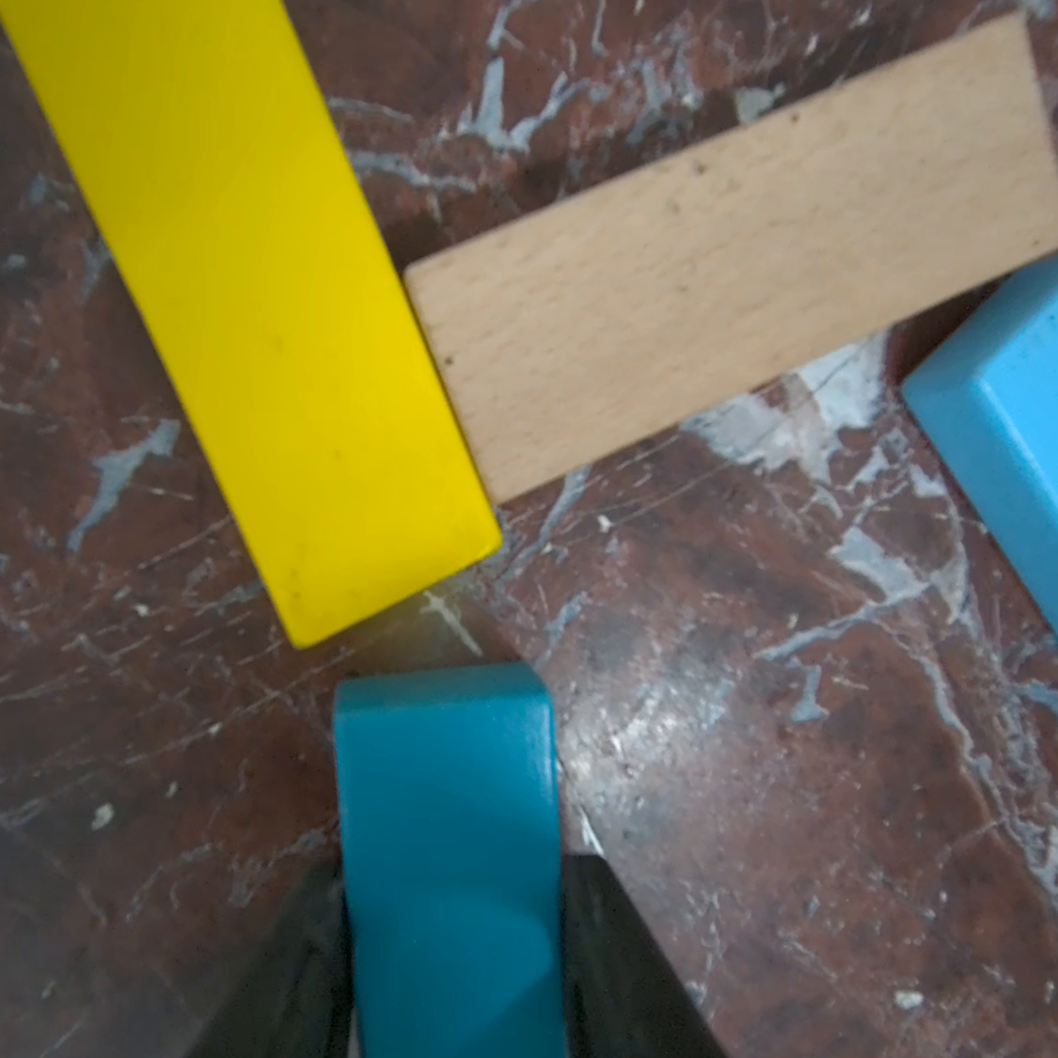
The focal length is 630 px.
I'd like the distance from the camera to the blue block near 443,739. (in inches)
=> That's 3.2 inches.
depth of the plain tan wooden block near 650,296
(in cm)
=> Roughly 8.2 centimeters from the viewpoint.
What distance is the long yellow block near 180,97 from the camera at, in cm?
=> Roughly 7.3 centimeters.
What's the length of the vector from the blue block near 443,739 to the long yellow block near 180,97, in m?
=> My estimate is 0.079 meters.
